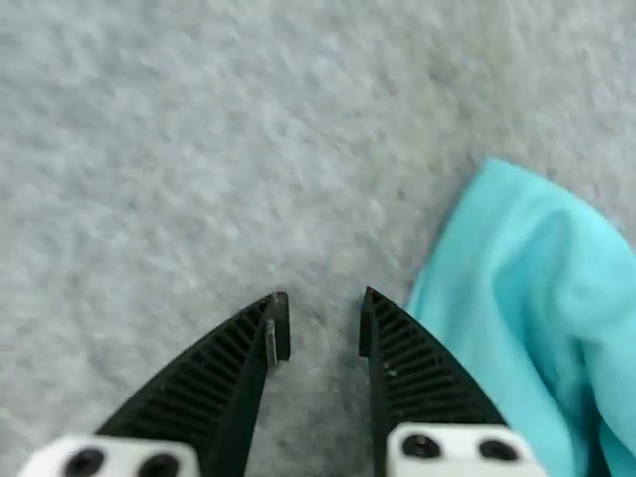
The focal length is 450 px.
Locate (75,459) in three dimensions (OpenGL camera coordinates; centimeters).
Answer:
(-3.7, -3.6, -7.1)

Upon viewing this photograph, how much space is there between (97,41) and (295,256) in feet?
0.231

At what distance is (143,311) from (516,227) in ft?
0.347

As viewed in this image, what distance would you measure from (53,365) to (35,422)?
0.015m

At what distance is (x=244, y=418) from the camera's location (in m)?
0.097

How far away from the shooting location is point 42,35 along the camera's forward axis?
0.332ft

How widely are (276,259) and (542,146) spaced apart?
94 mm

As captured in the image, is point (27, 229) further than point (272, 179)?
No

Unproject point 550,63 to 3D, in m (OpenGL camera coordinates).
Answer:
(0.076, 0.053, -0.142)

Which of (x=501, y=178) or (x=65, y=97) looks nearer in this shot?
(x=65, y=97)

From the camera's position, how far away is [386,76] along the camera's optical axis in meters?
0.129

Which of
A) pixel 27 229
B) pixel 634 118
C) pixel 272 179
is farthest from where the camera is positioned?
pixel 634 118

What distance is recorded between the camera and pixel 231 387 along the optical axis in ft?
0.306

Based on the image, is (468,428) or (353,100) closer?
(468,428)

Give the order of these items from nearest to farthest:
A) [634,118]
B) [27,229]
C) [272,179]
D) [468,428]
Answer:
[468,428], [27,229], [272,179], [634,118]

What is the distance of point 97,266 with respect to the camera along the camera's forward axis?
0.107 meters

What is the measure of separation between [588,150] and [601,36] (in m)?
0.037

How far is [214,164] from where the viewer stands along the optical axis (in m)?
0.117

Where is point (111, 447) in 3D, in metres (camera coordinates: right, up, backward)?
(-0.031, -0.035, -0.073)

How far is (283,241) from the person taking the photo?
0.399 ft

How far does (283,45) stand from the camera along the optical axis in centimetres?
12.1

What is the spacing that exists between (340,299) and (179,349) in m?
0.045

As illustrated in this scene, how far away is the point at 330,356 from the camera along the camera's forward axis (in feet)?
0.421
